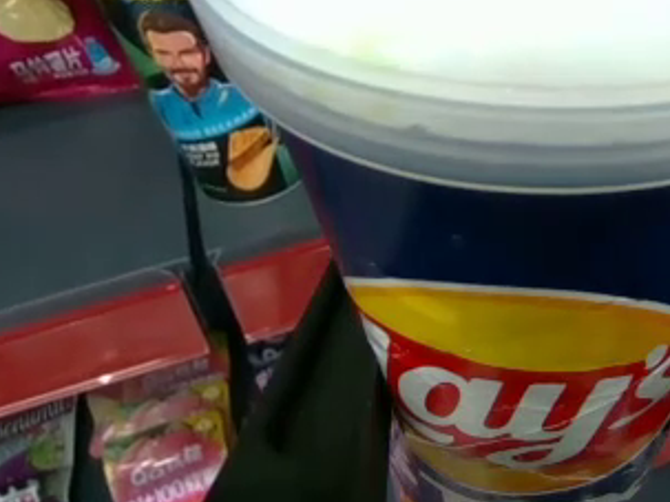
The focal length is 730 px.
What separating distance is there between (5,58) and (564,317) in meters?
0.447

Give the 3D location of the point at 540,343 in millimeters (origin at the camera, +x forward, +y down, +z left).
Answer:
(68, 9, -20)

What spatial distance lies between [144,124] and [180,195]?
0.068 meters

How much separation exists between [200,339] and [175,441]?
1.297 feet

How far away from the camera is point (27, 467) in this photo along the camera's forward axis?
77.9 centimetres

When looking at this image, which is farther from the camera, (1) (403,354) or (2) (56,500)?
(2) (56,500)

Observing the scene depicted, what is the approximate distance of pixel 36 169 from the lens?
43.1cm

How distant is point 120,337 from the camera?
1.181 feet

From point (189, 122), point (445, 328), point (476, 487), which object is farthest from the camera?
point (189, 122)

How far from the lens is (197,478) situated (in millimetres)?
704

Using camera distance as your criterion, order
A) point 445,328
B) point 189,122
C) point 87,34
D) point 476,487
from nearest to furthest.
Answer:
point 445,328 → point 476,487 → point 189,122 → point 87,34

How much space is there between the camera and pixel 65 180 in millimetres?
419

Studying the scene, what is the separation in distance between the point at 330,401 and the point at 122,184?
1.124ft

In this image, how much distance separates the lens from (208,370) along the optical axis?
780 mm

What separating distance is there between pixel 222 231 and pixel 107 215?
6.5 centimetres

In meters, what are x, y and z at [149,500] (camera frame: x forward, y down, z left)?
(0.704, 0.232, 0.166)

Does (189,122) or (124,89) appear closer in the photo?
(189,122)

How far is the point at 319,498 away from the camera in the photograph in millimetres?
73

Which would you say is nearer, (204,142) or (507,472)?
(507,472)

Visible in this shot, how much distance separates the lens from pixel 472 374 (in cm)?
7.5

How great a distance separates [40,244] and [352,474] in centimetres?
34.4

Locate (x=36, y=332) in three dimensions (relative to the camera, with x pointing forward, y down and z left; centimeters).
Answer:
(35.6, 3.8, 13.2)

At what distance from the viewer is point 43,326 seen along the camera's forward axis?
35.7 cm
